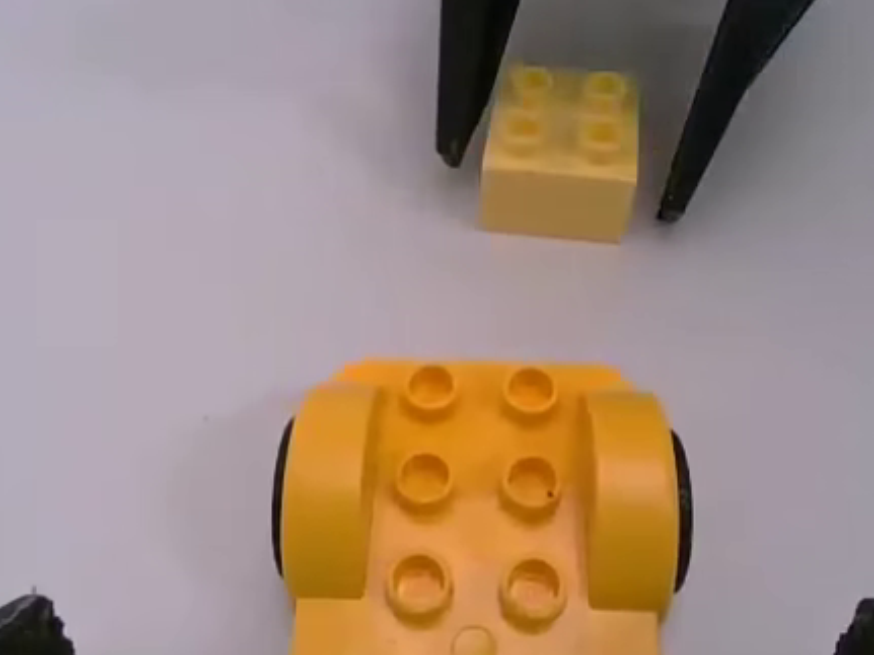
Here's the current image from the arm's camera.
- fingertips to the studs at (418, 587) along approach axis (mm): 17
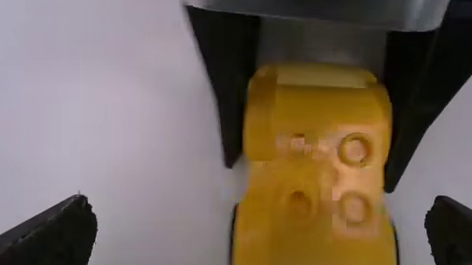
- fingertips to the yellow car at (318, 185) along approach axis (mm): 23
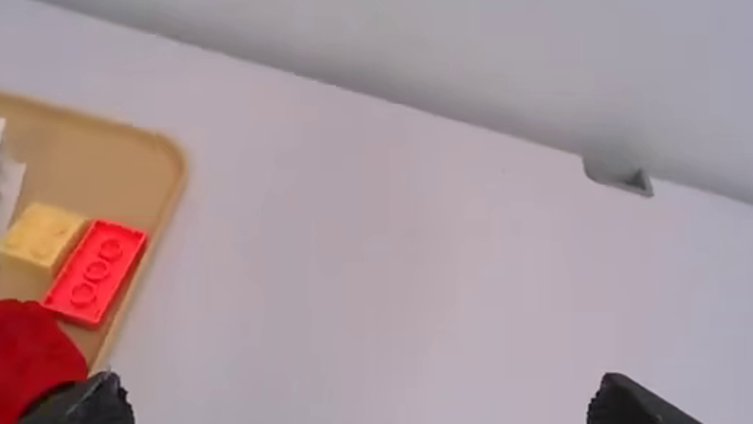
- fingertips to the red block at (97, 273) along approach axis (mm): 196
